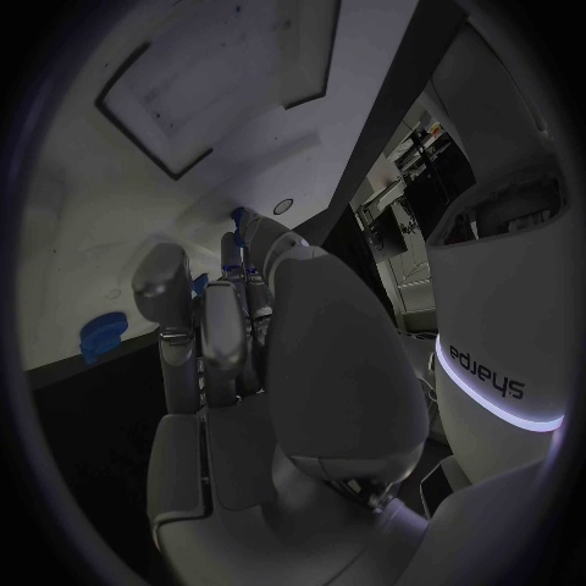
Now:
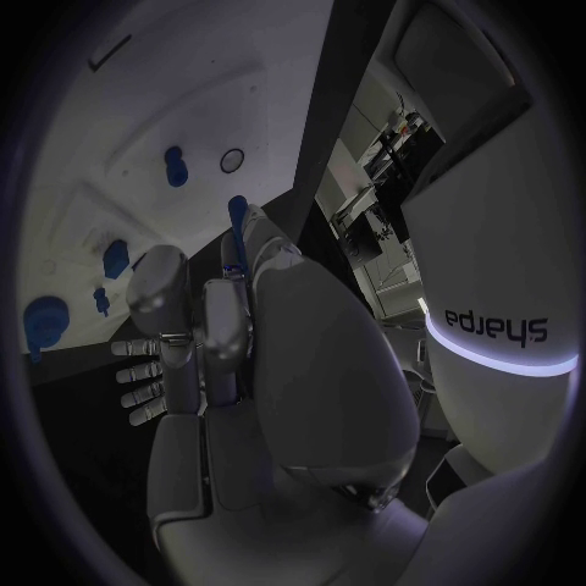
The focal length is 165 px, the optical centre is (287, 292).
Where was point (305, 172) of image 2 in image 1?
[340, 197]
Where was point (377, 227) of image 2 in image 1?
[404, 220]
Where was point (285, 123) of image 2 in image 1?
[329, 171]
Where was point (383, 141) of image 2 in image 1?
[415, 138]
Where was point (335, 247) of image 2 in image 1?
[360, 240]
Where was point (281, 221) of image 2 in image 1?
[314, 231]
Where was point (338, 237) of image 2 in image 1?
[363, 228]
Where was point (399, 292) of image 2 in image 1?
[422, 289]
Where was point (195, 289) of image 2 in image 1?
hidden
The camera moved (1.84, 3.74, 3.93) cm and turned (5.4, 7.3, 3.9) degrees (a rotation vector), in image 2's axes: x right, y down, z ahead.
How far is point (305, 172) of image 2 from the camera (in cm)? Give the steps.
Same point in image 1: (340, 197)
Lens distortion: too large to triangulate
Estimated depth ≈ 21.4 cm
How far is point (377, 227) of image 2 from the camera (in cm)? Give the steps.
Same point in image 1: (404, 220)
Lens distortion: too large to triangulate
Estimated depth ≈ 249.5 cm
